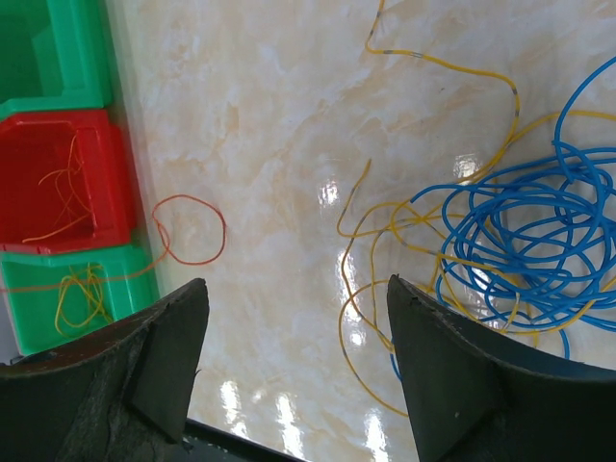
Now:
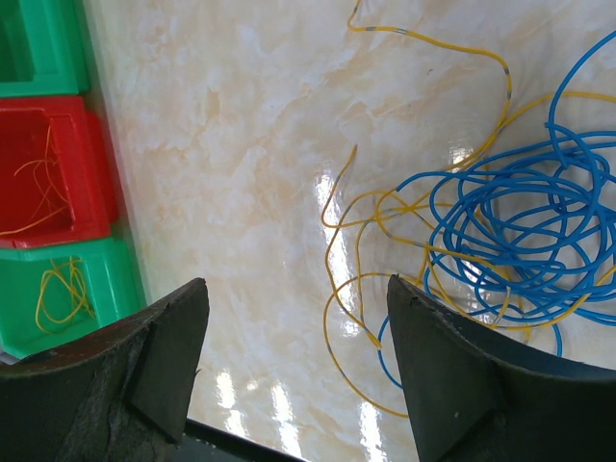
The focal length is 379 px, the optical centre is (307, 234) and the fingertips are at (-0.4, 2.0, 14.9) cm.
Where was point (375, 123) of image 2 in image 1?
[389, 138]
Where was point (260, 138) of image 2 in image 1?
[277, 150]
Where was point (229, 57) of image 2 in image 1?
[249, 74]
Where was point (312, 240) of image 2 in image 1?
[327, 248]
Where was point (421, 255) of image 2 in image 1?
[433, 263]
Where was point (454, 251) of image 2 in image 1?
[465, 259]
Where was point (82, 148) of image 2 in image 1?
[105, 159]
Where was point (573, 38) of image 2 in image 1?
[577, 62]
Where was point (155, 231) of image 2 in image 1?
[173, 239]
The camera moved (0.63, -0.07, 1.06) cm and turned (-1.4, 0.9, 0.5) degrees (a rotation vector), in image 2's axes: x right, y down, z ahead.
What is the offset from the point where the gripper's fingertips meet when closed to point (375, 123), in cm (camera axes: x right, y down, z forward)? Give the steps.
Same point in image 1: (389, 138)
Lens distortion: small
Without the rotation = (389, 138) rotated by (1.4, -0.9, -0.5) degrees = (382, 128)
Disparity in x = 382 - 375 = 7 px, too small to triangulate
Depth by eye ≈ 19.9 cm
Right of the camera = (x - centre x) × depth / focal length = (375 - 307) × 19.9 / 379 = 3.6 cm
Down from the camera = (y - centre y) × depth / focal length = (123 - 234) × 19.9 / 379 = -5.8 cm
From the fingertips = (right, down, depth) - fingertips = (3.6, -5.8, 19.9) - (-0.4, 2.0, 14.9) = (4.0, -7.8, 5.0) cm
If I closed now, would that point be between the fingertips? no
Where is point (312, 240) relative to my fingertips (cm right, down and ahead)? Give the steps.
Same point in image 1: (327, 248)
Lens distortion: small
Without the rotation = (327, 248) rotated by (1.4, -0.9, -0.5) degrees = (321, 239)
Disparity in x = 321 - 312 = 9 px, too small to triangulate
Depth by eye ≈ 24.0 cm
Right of the camera = (x - centre x) × depth / focal length = (312 - 307) × 24.0 / 379 = 0.3 cm
Down from the camera = (y - centre y) × depth / focal length = (240 - 234) × 24.0 / 379 = 0.4 cm
From the fingertips = (right, down, depth) - fingertips = (0.3, 0.4, 24.0) - (-0.4, 2.0, 14.9) = (0.7, -1.6, 9.1) cm
If I closed now, would that point be between the fingertips? no
